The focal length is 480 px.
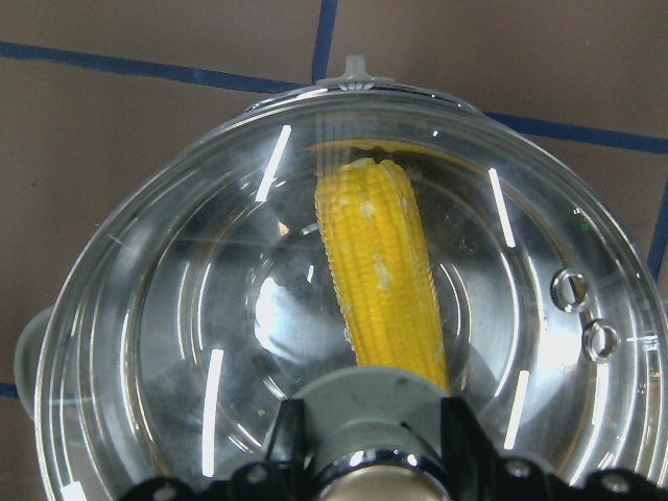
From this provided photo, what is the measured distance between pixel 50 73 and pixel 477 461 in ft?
1.12

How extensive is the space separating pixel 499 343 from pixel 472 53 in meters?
0.18

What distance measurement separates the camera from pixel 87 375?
0.20 meters

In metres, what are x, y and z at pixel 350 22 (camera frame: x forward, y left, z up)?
(0.305, -0.006, 0.142)

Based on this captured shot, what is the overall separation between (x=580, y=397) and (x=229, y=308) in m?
0.18

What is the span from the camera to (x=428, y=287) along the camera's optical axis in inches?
9.58

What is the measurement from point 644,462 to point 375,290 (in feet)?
0.44

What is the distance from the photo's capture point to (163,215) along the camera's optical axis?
0.20 metres

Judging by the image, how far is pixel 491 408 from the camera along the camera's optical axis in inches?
10.43

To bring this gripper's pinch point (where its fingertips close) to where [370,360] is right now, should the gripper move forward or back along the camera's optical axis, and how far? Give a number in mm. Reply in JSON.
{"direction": "forward", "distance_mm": 84}

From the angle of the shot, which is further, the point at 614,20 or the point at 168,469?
the point at 614,20

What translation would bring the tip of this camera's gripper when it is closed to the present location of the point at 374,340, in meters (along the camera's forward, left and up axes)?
(0.080, -0.006, 0.014)

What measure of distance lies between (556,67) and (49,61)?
32.8cm

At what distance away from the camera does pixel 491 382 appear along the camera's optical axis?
0.886ft

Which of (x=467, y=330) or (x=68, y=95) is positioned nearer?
(x=467, y=330)

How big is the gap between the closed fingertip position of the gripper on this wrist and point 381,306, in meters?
0.08

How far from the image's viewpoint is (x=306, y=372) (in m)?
0.29

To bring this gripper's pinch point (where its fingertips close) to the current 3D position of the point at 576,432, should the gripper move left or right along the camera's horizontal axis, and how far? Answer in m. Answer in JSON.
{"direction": "right", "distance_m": 0.097}

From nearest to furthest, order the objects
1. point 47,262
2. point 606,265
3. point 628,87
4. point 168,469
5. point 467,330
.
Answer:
point 606,265 < point 168,469 < point 467,330 < point 628,87 < point 47,262

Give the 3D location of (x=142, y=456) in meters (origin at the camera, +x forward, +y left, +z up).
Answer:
(0.216, 0.089, -0.094)

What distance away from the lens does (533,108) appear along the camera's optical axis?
309mm

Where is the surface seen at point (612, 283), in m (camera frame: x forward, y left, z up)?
(0.203, -0.114, -0.015)

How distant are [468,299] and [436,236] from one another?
4.2 centimetres

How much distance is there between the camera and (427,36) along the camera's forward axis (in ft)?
1.00

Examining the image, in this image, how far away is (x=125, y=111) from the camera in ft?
1.04

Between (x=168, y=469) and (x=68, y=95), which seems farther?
(x=68, y=95)

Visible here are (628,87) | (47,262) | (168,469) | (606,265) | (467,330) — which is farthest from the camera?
(47,262)
